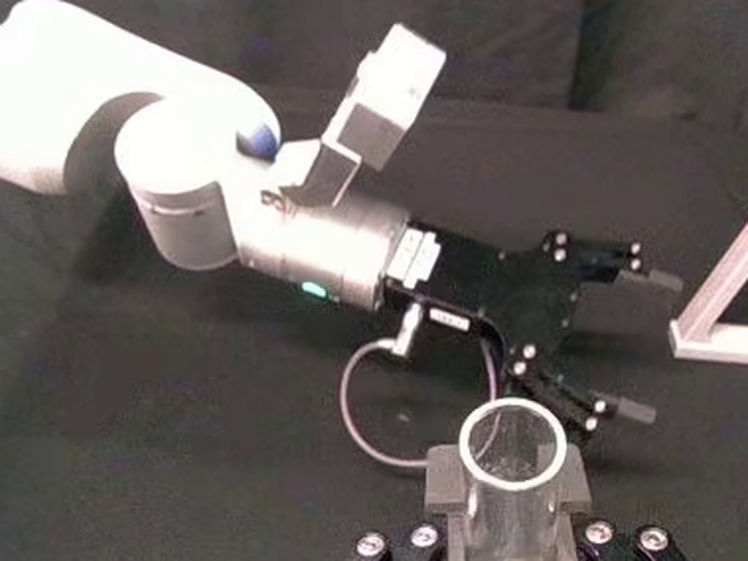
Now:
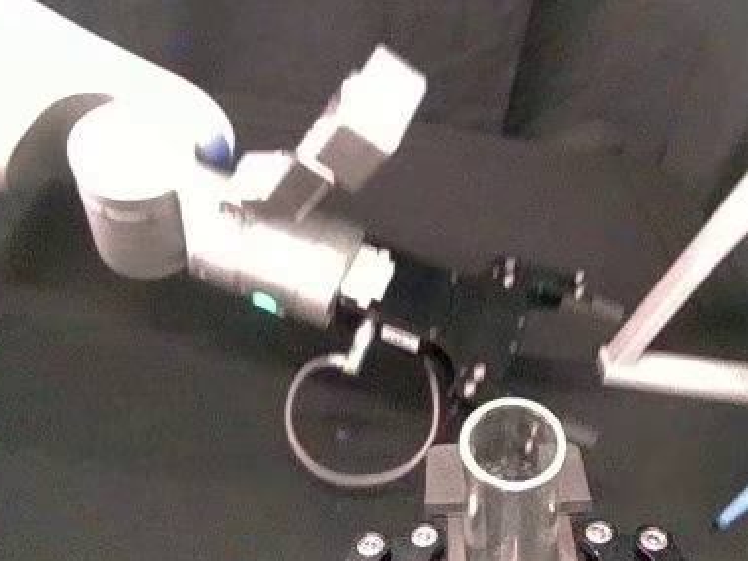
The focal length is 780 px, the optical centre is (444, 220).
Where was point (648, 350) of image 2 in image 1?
[722, 319]
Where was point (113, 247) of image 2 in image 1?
[166, 241]
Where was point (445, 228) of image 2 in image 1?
[508, 206]
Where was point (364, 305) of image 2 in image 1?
[410, 286]
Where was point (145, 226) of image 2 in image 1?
[192, 218]
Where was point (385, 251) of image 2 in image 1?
[432, 232]
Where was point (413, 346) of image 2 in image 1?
[463, 326]
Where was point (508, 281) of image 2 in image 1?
[559, 256]
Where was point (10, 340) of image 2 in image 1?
[87, 337]
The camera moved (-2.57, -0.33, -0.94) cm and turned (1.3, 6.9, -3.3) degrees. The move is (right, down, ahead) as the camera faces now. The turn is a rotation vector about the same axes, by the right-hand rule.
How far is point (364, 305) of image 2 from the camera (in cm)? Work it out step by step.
Same point in image 1: (410, 286)
Lens distortion: small
With the camera's turn undone = (410, 286) rotated by (-1.3, -6.9, 3.3) degrees = (310, 300)
Parallax in x = 310 − 364 = -54 px
Pixels from centre = 310 − 444 = -134 px
Depth = (focal length × move right − pixels from centre × move ahead) ÷ parallax = (780 × (-2.57) − (-134) × (-0.94)) ÷ (-54) = (-2004.6 − 125.96) ÷ (-54) = -2130.56 ÷ (-54) = 39.5 cm
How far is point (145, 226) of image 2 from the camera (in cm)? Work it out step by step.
Same point in image 1: (192, 218)
Lens distortion: small
With the camera's turn undone = (192, 218) rotated by (-1.3, -6.9, 3.3) degrees = (84, 218)
Parallax in x = 84 − 145 = -61 px
Pixels from centre = 84 − 444 = -360 px
Depth = (focal length × move right − pixels from centre × move ahead) ÷ parallax = (780 × (-2.57) − (-360) × (-0.94)) ÷ (-61) = (-2004.6 − 338.4) ÷ (-61) = -2343 ÷ (-61) = 38.4 cm
